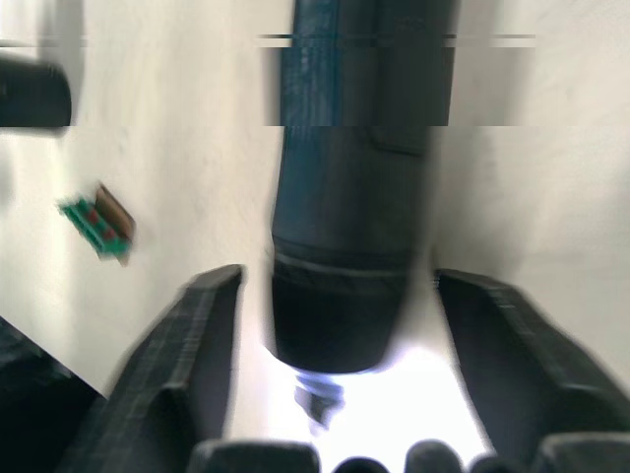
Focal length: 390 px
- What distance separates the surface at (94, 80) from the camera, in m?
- It's 0.207m away.
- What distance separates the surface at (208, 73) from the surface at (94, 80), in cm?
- Around 10.0cm, point to point.
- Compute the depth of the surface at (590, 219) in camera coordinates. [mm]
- Roughly 83mm from the viewpoint.
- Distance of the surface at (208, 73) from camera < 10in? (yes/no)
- yes
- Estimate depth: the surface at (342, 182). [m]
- It's about 0.078m away.
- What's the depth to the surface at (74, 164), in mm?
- That's 233mm.
